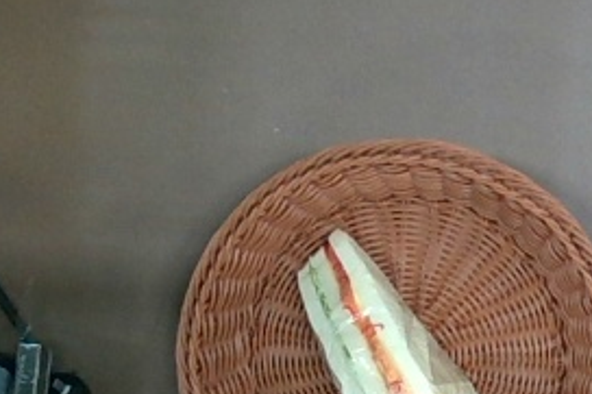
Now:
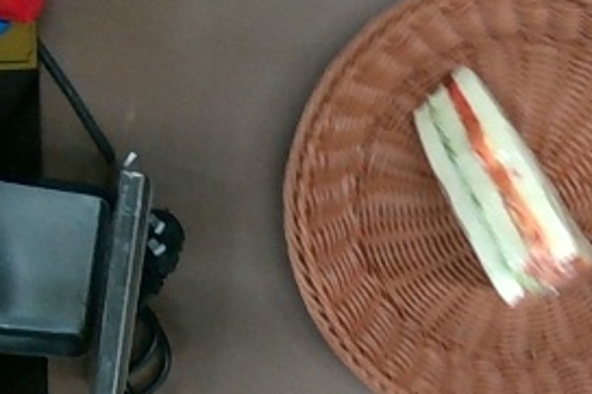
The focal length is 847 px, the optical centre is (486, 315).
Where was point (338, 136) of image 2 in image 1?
[226, 297]
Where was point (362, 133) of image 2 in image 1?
[252, 293]
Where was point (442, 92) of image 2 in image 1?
[321, 253]
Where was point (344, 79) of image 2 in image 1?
[227, 247]
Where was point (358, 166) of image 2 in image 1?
[250, 323]
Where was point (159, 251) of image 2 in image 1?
out of view
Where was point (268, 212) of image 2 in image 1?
[171, 369]
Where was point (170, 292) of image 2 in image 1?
out of view
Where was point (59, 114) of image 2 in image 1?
out of view
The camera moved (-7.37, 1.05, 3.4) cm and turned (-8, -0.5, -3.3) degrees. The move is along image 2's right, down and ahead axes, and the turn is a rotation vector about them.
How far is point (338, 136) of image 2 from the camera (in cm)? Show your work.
Match in image 1: (226, 297)
Lens distortion: small
With the camera's turn undone = (226, 297) rotated by (8, 0.5, 3.3) degrees = (235, 163)
Parallax in x = 235 - 338 = -103 px
Pixels from centre = 235 - 486 = -251 px
Depth = (focal length · move right - pixels from centre · move ahead) / parallax = (847 · (-7.37) - (-251) · 3.4) / (-103) = (-6242.39 - (-853.4)) / (-103) = -5388.99 / (-103) = 52.3 cm
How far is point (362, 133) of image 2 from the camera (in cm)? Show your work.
Match in image 1: (252, 293)
Lens distortion: small
With the camera's turn undone = (252, 293) rotated by (8, 0.5, 3.3) degrees = (262, 160)
Parallax in x = 262 - 362 = -100 px
Pixels from centre = 262 - 486 = -224 px
Depth = (focal length · move right - pixels from centre · move ahead) / parallax = (847 · (-7.37) - (-224) · 3.4) / (-100) = (-6242.39 - (-761.6)) / (-100) = -5480.79 / (-100) = 54.8 cm
